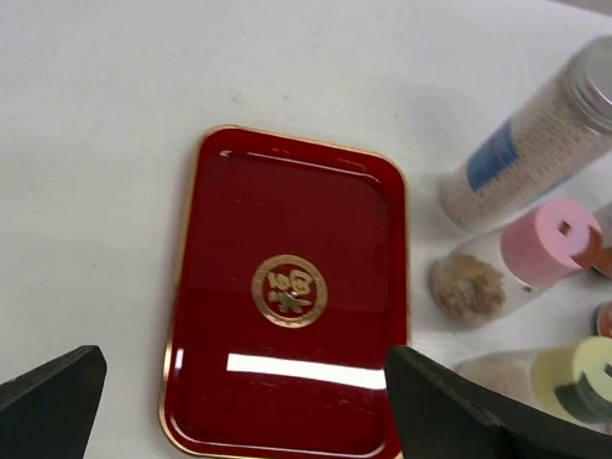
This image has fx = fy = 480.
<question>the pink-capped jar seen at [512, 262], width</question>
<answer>5.0 centimetres</answer>
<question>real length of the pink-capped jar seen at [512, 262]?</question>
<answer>11.4 centimetres</answer>
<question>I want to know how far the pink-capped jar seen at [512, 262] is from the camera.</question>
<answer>30.1 centimetres</answer>
